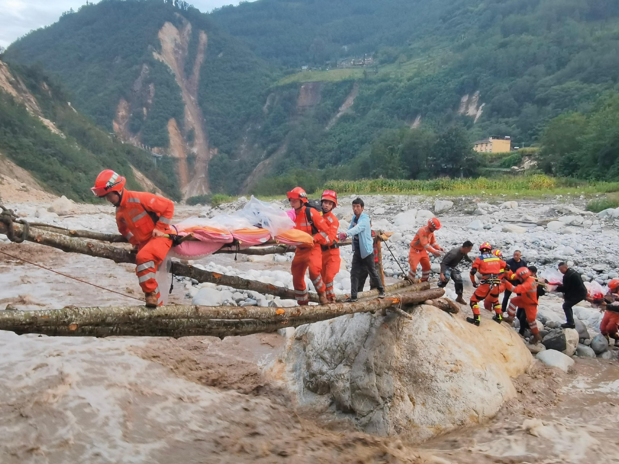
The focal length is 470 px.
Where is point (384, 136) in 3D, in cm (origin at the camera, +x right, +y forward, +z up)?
(810, 5084, 1022)

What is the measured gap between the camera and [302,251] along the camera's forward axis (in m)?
5.61

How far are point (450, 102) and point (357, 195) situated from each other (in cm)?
5165

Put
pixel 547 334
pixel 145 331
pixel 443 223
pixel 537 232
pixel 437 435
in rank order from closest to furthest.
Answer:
pixel 145 331 → pixel 437 435 → pixel 547 334 → pixel 537 232 → pixel 443 223

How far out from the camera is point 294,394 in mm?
6235

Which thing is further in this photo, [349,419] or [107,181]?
[349,419]

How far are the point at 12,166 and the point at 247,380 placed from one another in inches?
1454

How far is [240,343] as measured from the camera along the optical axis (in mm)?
8040

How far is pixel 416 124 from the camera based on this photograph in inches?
2999

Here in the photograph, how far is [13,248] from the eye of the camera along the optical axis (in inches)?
587

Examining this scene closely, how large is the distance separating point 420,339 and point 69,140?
5052 cm

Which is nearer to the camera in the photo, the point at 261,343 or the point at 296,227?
the point at 296,227

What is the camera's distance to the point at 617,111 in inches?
1240

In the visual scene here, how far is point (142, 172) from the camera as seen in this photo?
6342cm

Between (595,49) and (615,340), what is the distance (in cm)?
7123

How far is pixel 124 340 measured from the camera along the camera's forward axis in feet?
24.7

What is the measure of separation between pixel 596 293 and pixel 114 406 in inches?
330

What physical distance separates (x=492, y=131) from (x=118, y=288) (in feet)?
193

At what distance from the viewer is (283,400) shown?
620cm

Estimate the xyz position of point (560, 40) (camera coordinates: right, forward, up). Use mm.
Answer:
(39065, 73792, 29934)

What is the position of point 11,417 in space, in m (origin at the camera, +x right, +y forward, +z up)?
(-3.41, 5.42, -2.12)

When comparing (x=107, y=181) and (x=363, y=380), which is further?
(x=363, y=380)

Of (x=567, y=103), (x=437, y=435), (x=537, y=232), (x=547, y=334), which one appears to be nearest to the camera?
(x=437, y=435)
